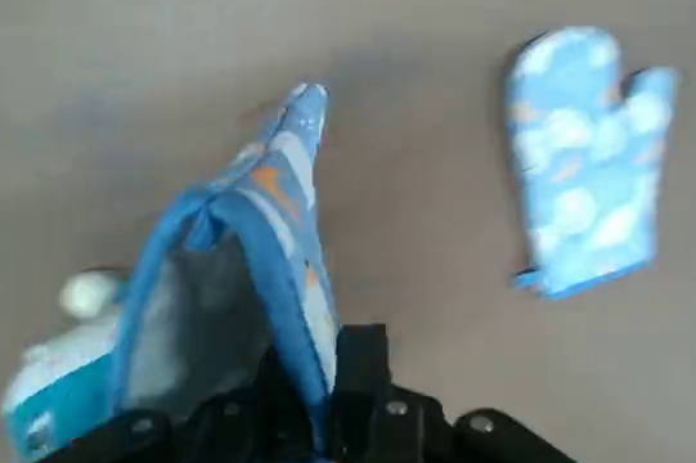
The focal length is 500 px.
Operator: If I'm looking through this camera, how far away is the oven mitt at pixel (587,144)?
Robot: Depth: 468 millimetres.
